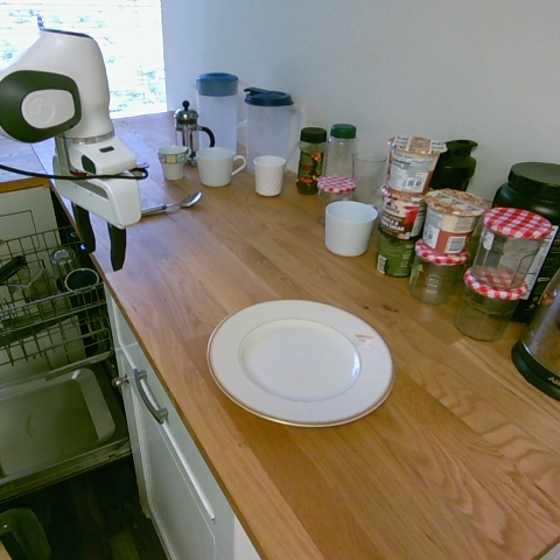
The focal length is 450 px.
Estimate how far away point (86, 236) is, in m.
0.781
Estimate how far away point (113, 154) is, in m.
0.633
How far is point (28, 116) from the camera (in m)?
0.539
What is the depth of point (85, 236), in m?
0.779
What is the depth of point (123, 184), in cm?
63.6
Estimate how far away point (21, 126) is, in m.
0.541
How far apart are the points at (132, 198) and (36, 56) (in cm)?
20.9
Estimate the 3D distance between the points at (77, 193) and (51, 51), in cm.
21.6
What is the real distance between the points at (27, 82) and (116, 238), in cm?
25.2
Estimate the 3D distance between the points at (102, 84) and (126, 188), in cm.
14.1
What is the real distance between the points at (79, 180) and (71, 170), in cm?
2.4
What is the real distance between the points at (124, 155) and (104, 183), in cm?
5.0
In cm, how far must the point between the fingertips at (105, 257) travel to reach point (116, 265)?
5.0
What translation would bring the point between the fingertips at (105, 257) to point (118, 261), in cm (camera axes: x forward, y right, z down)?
-3.9, 3.2, 1.0
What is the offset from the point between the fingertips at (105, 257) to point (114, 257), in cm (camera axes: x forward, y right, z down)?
-5.1, 2.9, 0.3
